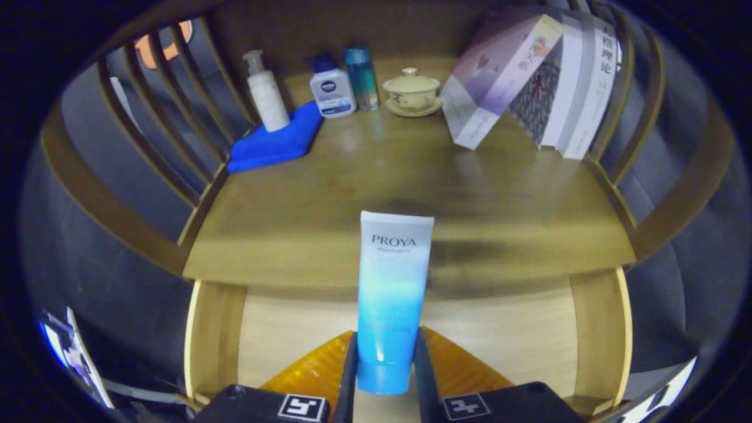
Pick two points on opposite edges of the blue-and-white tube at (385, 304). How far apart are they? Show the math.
Real size ≈ 3.2 cm
Edges: (358, 302), (422, 307)
Apparent size = √((422 - 358)² + (307 - 302)²) = 64 px
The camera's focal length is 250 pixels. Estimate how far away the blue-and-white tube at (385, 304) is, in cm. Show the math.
Depth = focal length × real size / apparent size = 250 × 3.2 / 64 = 12.5 cm
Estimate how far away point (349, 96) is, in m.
0.323
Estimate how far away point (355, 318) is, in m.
0.292
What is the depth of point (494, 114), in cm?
22.0
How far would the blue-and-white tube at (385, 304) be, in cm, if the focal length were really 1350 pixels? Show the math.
Depth = focal length × real size / apparent size = 1350 × 3.2 / 64 = 67.5 cm
